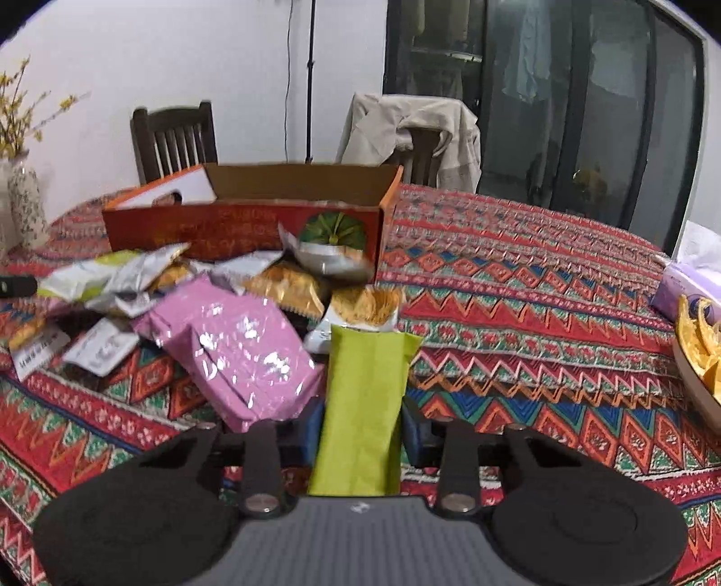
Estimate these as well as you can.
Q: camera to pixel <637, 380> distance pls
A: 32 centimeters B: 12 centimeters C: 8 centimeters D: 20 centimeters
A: D: 20 centimeters
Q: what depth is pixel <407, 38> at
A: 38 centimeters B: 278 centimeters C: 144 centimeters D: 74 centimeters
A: C: 144 centimeters
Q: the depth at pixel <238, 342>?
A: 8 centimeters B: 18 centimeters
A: B: 18 centimeters
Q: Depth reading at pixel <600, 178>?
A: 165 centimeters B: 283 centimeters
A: A: 165 centimeters
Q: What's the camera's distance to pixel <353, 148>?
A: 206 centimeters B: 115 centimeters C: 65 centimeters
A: B: 115 centimeters
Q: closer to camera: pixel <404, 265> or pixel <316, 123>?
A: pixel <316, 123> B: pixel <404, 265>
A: B: pixel <404, 265>
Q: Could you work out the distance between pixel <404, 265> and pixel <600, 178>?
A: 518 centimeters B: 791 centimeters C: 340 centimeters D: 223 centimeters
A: D: 223 centimeters
